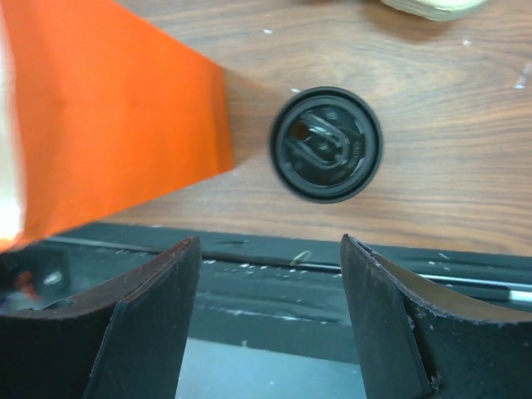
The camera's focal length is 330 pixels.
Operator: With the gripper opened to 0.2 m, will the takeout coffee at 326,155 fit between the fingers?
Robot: Yep
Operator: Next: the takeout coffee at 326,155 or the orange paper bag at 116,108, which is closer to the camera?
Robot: The orange paper bag
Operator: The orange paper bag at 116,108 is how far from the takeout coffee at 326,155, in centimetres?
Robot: About 14.4 cm
